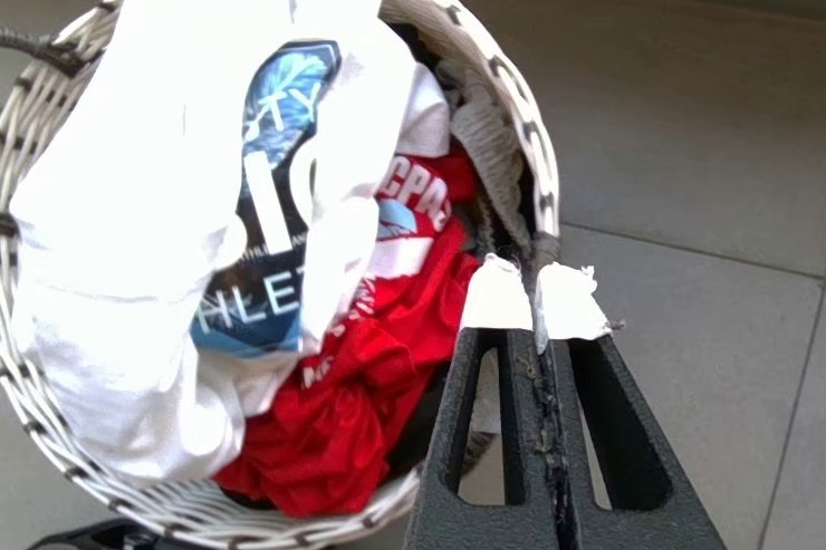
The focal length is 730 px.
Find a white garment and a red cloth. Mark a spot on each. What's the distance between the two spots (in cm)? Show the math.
White garment: at (130, 228), depth ≈ 28.1 cm
Red cloth: at (313, 468), depth ≈ 38.4 cm
Gap across the image ≈ 12.5 cm
Depth gap = 38.4 - 28.1 = 10.3 cm
Total distance = √(gap across the image² + depth gap²) = √(12.5² + 10.3²) = 16.2 cm
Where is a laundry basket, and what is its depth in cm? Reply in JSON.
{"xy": [183, 509], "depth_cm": 44.2}
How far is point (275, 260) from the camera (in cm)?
32.0
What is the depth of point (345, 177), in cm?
34.0
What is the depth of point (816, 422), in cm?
65.8
